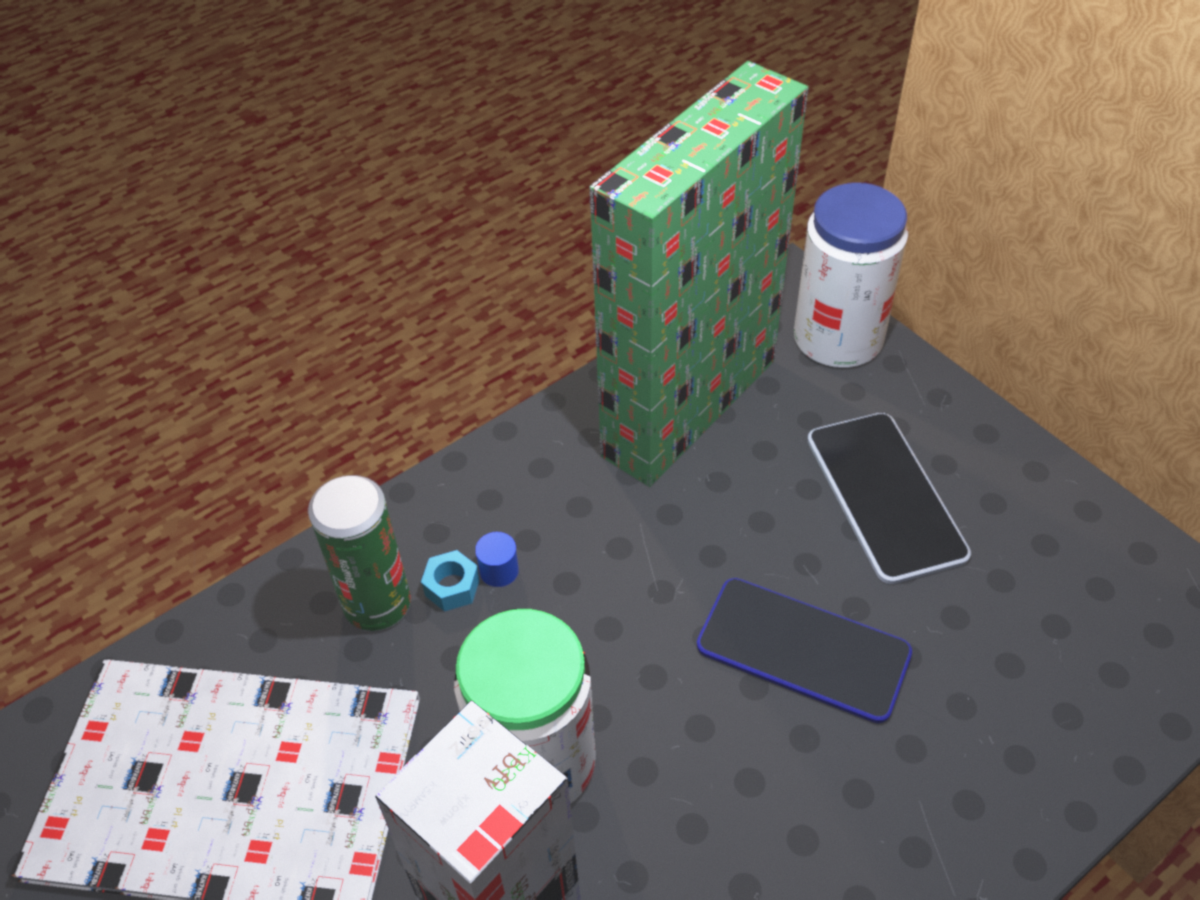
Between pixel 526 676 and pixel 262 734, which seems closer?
pixel 526 676

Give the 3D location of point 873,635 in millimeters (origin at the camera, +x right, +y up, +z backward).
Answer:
(205, -139, -917)

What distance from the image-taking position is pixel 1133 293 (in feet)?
3.555

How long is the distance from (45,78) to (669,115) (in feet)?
4.596

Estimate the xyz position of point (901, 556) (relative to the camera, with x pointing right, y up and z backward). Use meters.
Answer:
(0.237, -0.084, -0.961)

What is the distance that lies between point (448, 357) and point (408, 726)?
1.341 meters

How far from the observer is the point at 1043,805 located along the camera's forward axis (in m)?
0.839

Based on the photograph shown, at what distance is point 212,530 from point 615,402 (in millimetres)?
1164

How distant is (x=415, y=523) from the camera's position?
1.003 metres

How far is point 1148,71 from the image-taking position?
3.154 feet

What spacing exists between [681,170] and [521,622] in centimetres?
32.0

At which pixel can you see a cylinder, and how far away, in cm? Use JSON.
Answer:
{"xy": [497, 559], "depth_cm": 94.1}

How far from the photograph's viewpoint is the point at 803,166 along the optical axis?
2.470 m

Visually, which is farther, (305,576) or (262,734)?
(305,576)

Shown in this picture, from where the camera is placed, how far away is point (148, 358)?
85.77 inches

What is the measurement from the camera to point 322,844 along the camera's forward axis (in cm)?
82.3

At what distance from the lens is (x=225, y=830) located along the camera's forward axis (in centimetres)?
83.1

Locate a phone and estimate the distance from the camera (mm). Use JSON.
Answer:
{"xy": [888, 498], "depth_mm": 997}
